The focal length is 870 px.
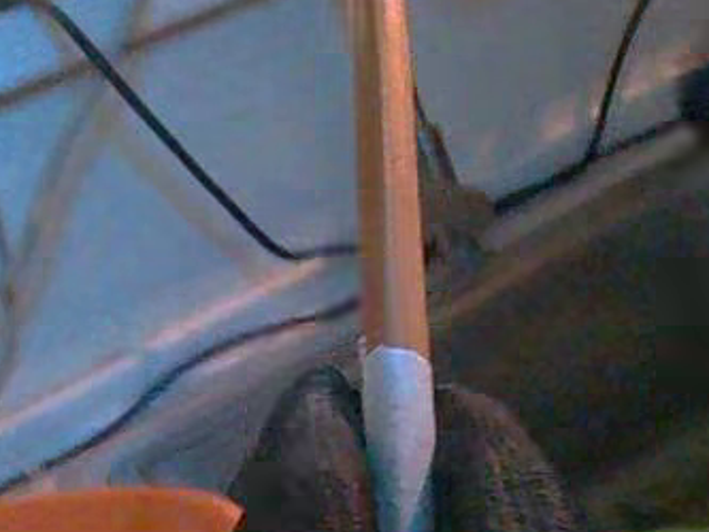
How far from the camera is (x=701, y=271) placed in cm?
56.5

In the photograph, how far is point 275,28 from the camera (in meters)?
0.550

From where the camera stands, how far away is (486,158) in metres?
0.634

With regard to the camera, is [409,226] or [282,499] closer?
[282,499]

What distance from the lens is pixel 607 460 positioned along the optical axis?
0.544 m

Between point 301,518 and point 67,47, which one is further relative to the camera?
point 67,47

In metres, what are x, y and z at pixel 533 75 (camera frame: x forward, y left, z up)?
(0.642, -0.128, 0.136)

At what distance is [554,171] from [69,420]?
38.4cm

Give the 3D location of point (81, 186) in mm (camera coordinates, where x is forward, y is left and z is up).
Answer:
(508, 162, 46)

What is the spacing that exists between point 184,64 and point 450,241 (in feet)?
0.641

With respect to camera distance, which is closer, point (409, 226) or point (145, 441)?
point (409, 226)

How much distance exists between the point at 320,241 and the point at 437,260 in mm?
77

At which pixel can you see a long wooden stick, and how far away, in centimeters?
(382,147), 10.4 centimeters

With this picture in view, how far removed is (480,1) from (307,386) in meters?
0.563

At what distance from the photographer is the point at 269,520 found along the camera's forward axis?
0.069 meters

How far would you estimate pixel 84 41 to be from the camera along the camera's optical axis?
1.448 ft

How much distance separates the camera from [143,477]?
42.4 cm

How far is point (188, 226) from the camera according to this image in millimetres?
539
